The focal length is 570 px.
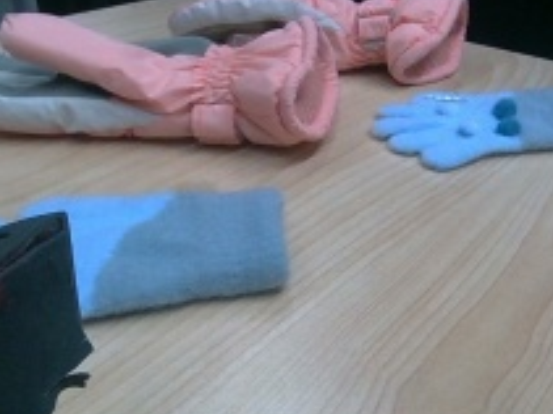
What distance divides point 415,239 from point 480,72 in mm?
225

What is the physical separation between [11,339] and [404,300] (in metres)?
0.14

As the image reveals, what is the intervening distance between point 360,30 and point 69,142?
7.68 inches

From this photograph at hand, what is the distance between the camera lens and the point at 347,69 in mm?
391

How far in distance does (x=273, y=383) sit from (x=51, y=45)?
0.20 m

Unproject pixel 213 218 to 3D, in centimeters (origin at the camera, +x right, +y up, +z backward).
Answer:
(-2.4, -0.5, -21.7)

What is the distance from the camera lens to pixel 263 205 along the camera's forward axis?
227mm

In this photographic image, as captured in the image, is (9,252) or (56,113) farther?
(56,113)

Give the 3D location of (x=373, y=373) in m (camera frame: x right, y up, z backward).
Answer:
(0.029, -0.049, -0.166)

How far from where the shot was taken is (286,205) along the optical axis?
246 mm

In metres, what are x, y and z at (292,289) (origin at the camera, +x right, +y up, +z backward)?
(0.006, -0.029, -0.199)

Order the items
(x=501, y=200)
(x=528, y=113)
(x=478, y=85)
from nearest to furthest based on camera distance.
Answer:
(x=501, y=200) → (x=528, y=113) → (x=478, y=85)

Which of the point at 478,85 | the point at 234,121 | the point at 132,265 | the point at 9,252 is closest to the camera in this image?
the point at 9,252

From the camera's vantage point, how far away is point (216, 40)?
1.322 feet

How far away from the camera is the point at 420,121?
307 millimetres

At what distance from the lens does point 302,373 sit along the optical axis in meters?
0.17

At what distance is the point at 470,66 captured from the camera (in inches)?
16.18

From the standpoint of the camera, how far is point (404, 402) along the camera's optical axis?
0.515 ft

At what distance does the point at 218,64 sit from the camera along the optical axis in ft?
0.95

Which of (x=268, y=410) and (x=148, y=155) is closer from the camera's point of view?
(x=268, y=410)

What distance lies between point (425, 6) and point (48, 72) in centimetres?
23.4

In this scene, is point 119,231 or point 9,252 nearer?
point 9,252

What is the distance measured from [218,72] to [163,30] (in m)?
0.23
